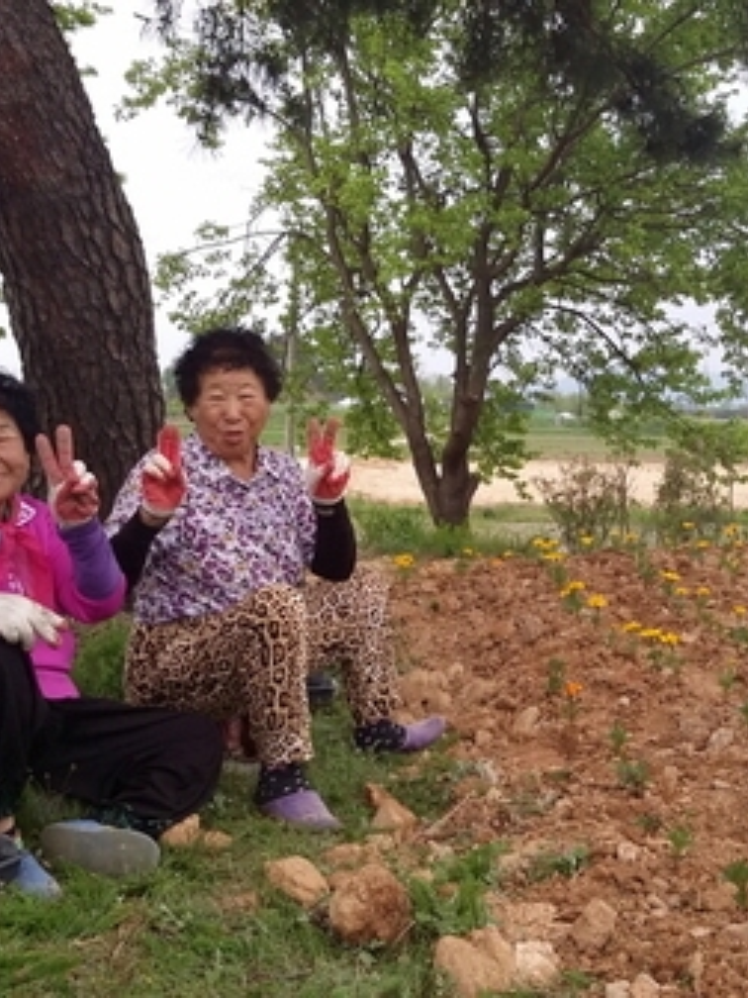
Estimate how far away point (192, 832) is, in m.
2.787
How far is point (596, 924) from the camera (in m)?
2.277
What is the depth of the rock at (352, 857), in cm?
271.9
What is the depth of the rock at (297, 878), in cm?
248.2
